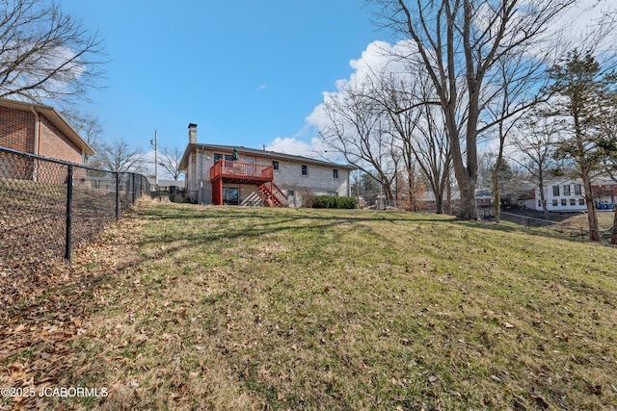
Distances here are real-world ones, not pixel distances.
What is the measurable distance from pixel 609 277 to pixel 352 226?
5807 millimetres

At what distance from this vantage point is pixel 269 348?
2.77m

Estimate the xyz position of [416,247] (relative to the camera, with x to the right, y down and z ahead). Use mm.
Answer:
(2753, 1077, 6355)

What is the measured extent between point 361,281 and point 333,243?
1935 millimetres

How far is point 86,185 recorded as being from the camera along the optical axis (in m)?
11.6

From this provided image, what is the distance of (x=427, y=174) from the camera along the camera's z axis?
67.8ft

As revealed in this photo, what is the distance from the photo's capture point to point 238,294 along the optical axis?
12.3 feet

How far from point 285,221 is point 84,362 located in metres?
6.15

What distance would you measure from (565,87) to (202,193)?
21.0m

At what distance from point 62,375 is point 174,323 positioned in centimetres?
98

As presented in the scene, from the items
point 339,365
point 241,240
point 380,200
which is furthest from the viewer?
point 380,200

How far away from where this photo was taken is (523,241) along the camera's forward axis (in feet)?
25.1

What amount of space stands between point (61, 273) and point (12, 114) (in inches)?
511

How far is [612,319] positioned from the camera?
3771mm

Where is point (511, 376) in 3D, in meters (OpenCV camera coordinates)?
(2.11, 1.78, 2.60)

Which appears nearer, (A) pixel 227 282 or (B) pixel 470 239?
(A) pixel 227 282

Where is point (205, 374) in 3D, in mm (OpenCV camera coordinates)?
(-973, 1608, 2373)

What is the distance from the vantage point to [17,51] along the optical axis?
11.9 meters

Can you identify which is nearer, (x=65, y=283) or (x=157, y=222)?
(x=65, y=283)

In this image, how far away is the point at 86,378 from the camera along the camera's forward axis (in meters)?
2.19

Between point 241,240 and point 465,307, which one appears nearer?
point 465,307

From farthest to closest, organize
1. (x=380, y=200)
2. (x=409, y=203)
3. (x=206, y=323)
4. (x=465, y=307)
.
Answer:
(x=380, y=200), (x=409, y=203), (x=465, y=307), (x=206, y=323)

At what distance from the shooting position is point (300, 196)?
61.3 ft
